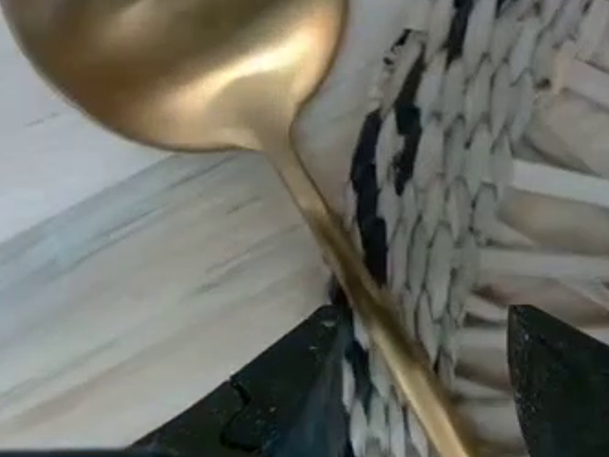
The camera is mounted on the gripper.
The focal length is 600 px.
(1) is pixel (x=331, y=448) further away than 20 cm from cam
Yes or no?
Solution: no
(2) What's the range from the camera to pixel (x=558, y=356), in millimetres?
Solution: 79 mm
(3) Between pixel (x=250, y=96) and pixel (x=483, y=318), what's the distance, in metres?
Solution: 0.060 m
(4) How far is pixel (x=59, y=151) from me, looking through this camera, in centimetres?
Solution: 11.5 cm
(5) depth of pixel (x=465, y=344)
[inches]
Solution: 4.5 in
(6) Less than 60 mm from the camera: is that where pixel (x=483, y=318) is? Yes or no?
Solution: no
